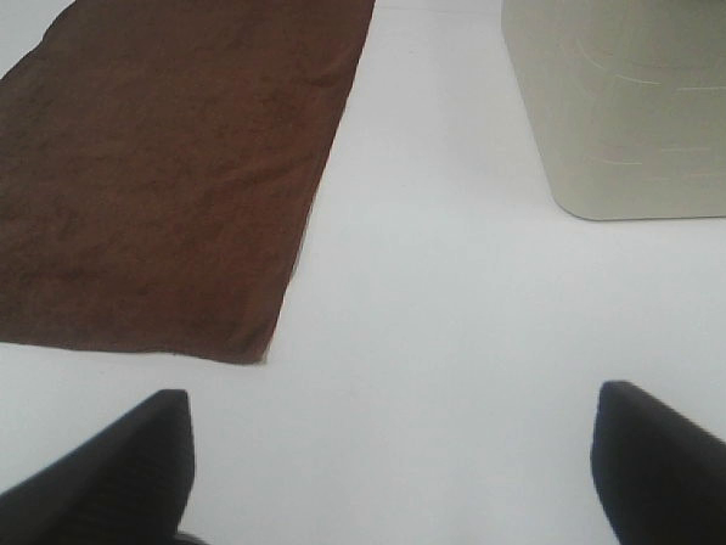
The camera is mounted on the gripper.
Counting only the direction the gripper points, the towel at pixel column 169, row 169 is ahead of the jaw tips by 0.407 m.
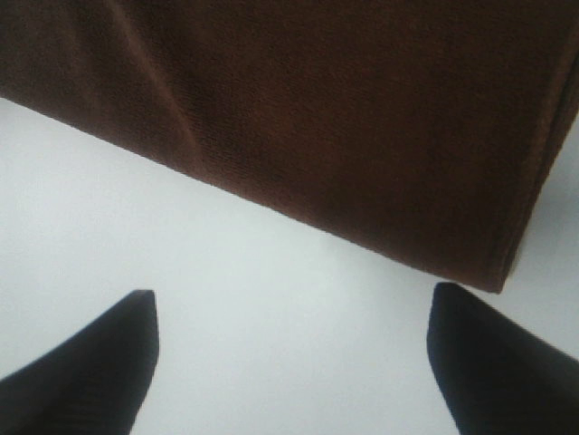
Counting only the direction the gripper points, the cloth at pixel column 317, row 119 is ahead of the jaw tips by 0.079 m.
